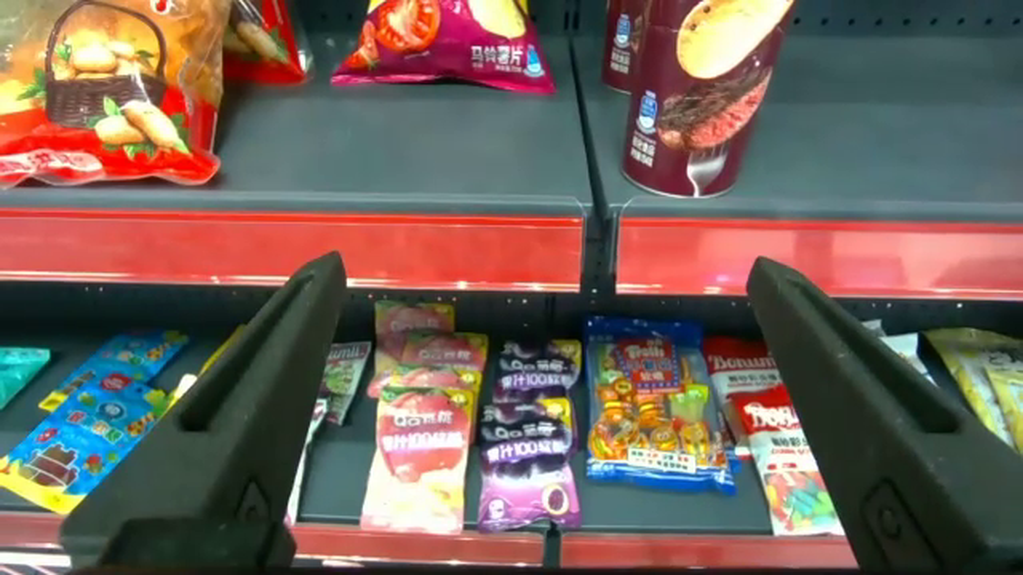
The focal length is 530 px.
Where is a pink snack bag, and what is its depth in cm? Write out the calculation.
Pixel: (427, 39)
Endpoints: (358, 40), (539, 47)
Size in pixels = sqrt((539 - 358)^2 + (47 - 40)^2) = 181 px
True size ≈ 13.1 cm
Distance from the camera = focal length * true size / size in pixels = 530 * 13.1 / 181 = 38.4 cm
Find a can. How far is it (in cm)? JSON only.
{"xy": [712, 39], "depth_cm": 23.3}
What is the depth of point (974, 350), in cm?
71.4
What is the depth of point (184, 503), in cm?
6.4
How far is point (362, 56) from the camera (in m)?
0.388
